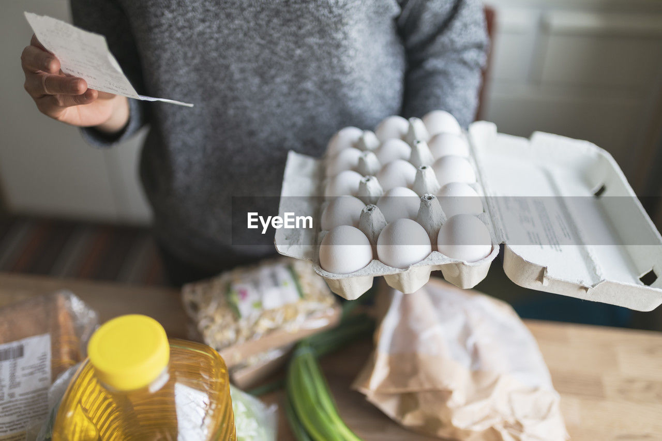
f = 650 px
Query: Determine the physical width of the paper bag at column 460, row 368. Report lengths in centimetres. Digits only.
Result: 20.3
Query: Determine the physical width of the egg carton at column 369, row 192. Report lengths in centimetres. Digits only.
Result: 16.0
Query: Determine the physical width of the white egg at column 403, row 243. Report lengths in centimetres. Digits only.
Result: 4.2
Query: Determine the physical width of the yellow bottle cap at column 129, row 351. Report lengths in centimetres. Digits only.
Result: 5.0
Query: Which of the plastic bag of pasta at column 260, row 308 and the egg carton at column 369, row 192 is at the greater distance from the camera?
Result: plastic bag of pasta
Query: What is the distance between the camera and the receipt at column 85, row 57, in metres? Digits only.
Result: 0.507
